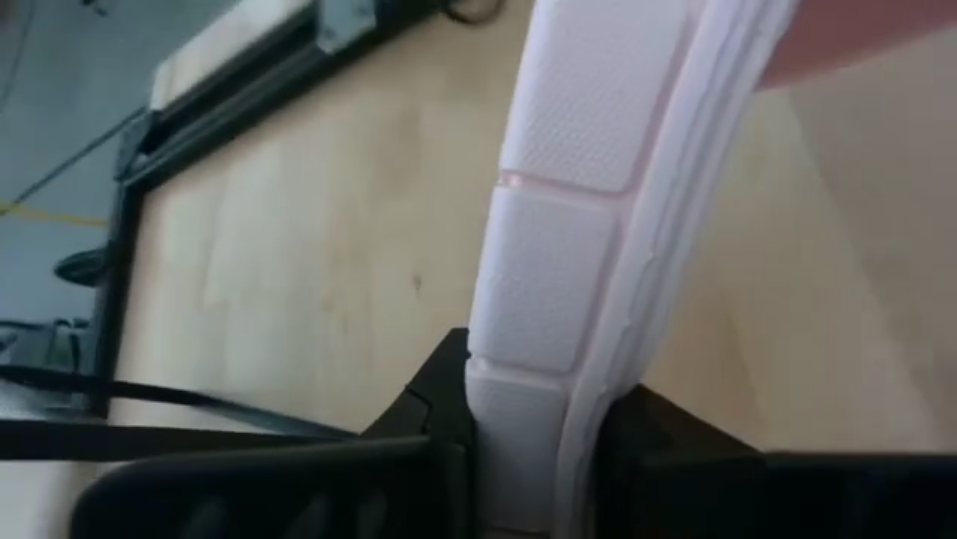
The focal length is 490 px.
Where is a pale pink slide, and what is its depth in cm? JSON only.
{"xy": [643, 68], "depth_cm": 6.2}
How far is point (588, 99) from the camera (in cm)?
6.4
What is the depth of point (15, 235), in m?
3.11
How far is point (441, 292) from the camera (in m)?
0.27
